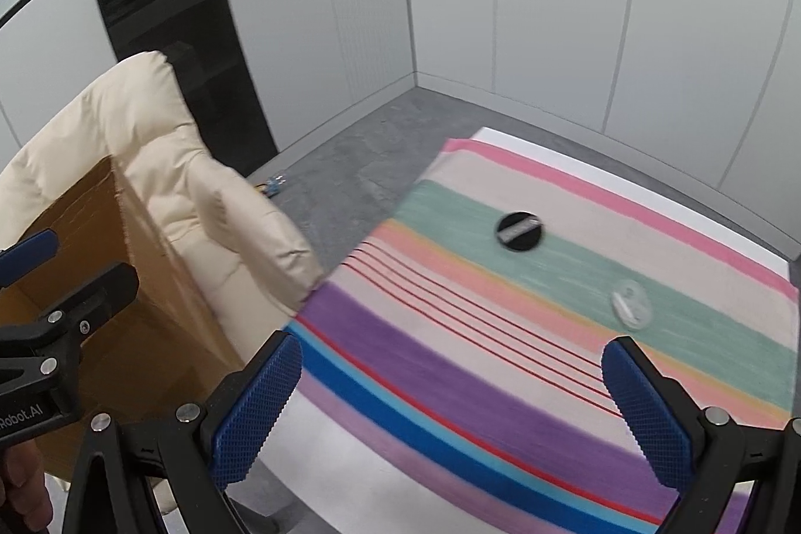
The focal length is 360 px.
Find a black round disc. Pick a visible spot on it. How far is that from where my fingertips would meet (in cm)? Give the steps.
Where the fingertips would meet: at (452, 333), depth: about 12.9 cm
Black round disc: at (518, 231), depth: about 40.4 cm
Ahead = object depth - fingertip depth = 40.4 - 12.9 = 27.5 cm
Right of the fingertips: about 7.6 cm
Down from the fingertips: about -3.9 cm
Distance = sqrt(ahead^2 + right^2 + down^2) = sqrt(27.5^2 + 7.6^2 + (-3.9)^2) = 28.8 cm
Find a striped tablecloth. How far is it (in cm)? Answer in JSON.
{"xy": [447, 390], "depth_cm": 30.5}
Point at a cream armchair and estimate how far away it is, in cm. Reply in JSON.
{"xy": [172, 168], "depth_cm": 45.8}
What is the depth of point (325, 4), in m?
1.026
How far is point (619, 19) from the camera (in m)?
0.865
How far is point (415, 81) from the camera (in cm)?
161.0
